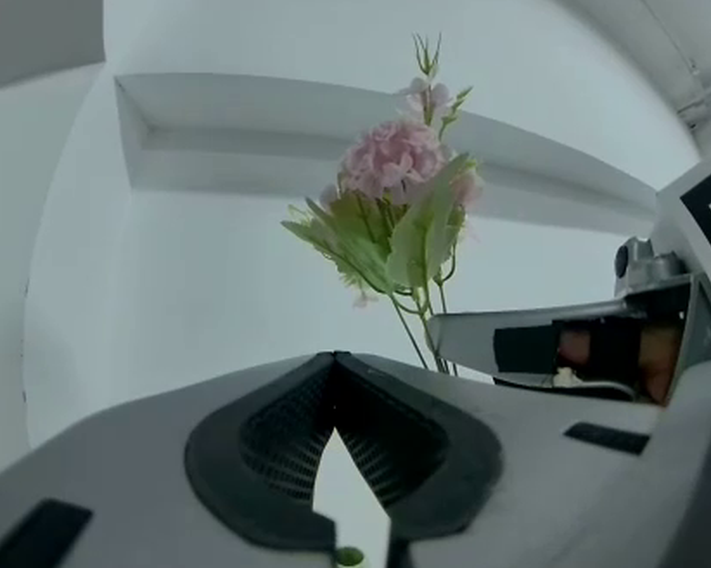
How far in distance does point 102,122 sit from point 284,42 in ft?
1.13

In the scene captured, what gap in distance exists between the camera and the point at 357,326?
48.0 cm

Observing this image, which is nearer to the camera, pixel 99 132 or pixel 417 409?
pixel 417 409

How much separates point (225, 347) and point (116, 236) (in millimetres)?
288

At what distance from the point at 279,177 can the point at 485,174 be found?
50.8cm

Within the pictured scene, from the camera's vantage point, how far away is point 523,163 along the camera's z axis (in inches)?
23.32

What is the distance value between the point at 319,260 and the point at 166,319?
0.958 ft

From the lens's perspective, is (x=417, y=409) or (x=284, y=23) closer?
(x=417, y=409)

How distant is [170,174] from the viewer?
1.326 ft

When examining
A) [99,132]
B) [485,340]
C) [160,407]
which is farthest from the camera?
[99,132]

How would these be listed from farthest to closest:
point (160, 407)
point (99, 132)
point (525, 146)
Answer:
point (525, 146) → point (99, 132) → point (160, 407)

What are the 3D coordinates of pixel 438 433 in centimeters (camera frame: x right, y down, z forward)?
(2.2, 4.0, 6.6)

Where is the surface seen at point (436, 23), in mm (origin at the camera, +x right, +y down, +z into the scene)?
(213, -588, 415)

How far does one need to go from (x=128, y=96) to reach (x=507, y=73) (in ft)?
2.69

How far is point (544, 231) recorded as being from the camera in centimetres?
63.7

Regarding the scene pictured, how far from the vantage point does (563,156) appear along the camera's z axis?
0.54 meters

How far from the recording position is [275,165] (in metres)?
0.46

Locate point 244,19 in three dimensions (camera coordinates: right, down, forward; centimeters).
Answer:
(-19.6, -47.8, 30.0)

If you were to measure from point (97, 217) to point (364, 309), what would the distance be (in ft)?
1.62

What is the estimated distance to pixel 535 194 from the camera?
0.64m

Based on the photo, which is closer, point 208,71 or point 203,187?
point 208,71

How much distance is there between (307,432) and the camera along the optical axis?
0.315 feet

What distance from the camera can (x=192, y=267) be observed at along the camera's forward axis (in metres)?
0.41
